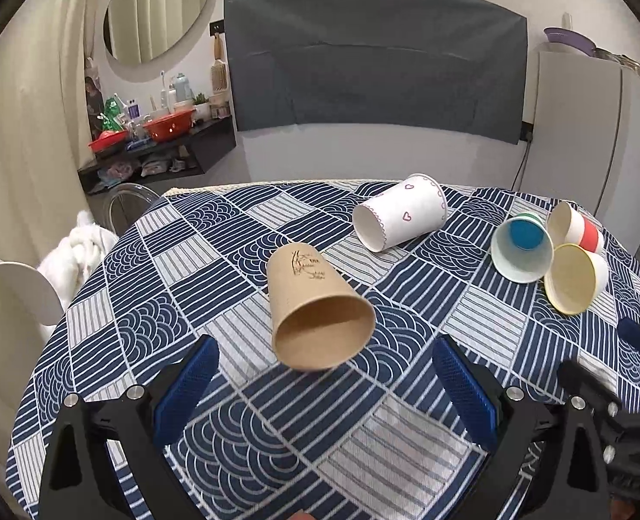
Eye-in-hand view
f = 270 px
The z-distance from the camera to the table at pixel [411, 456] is 126 mm.
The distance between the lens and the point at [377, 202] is 256 mm.
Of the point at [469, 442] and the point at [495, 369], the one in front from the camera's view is the point at [469, 442].
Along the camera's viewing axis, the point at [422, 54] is 670 mm out.
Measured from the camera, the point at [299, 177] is 1026 mm away.
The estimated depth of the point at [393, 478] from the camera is 115 mm.
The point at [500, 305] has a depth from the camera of 213 mm.
